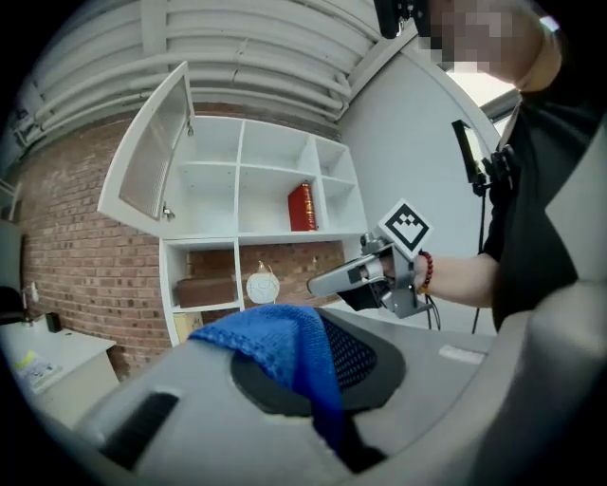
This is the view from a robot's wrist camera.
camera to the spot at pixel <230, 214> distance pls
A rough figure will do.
29 inches
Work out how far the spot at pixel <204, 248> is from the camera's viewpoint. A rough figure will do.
23 inches
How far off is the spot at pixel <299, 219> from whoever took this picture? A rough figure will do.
30 inches
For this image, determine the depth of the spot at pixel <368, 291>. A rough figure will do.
8 inches
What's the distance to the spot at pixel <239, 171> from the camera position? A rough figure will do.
23 inches
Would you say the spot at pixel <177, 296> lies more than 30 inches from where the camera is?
no
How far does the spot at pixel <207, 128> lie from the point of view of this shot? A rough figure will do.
22 inches
